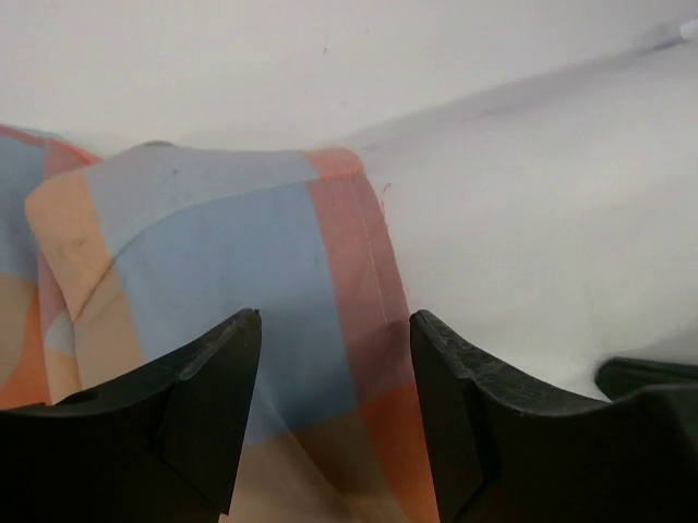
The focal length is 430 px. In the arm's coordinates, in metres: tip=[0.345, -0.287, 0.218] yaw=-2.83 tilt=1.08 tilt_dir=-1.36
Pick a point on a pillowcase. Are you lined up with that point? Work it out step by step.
Pillowcase: pixel (219, 251)
Spot straight below the gripper: (328, 317)
Offset right in the picture ≈ -0.043 m
Offset up in the picture ≈ 0.026 m
Picture right, in the arm's axes = (cos(yaw), sin(yaw)) = (cos(-2.83), sin(-2.83)) = (-0.952, -0.307)
Picture up, in the arm's axes = (-sin(yaw), cos(yaw)) = (0.307, -0.952)
Move = offset right * picture right + offset up * picture up = -0.043 * (-0.952, -0.307) + 0.026 * (0.307, -0.952) = (0.049, -0.012) m
New position = tip + move = (0.345, -0.287) + (0.049, -0.012) = (0.394, -0.299) m
Distance to move = sqrt(0.049^2 + (-0.012)^2) = 0.050 m
Lined up (within 0.02 m)? 0.050 >= 0.02, so no
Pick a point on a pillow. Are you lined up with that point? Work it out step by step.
Pillow: pixel (524, 241)
Spot straight below the gripper: (328, 317)
Offset right in the picture ≈ 0.091 m
Offset up in the picture ≈ 0.036 m
Picture right, in the arm's axes = (cos(yaw), sin(yaw)) = (cos(-2.83), sin(-2.83)) = (-0.952, -0.307)
Picture up, in the arm's axes = (-sin(yaw), cos(yaw)) = (0.307, -0.952)
Move = offset right * picture right + offset up * picture up = 0.091 * (-0.952, -0.307) + 0.036 * (0.307, -0.952) = (-0.076, -0.062) m
New position = tip + move = (0.345, -0.287) + (-0.076, -0.062) = (0.269, -0.349) m
Distance to move = sqrt((-0.076)^2 + (-0.062)^2) = 0.098 m
Lined up (within 0.02 m)? 0.098 >= 0.02, so no
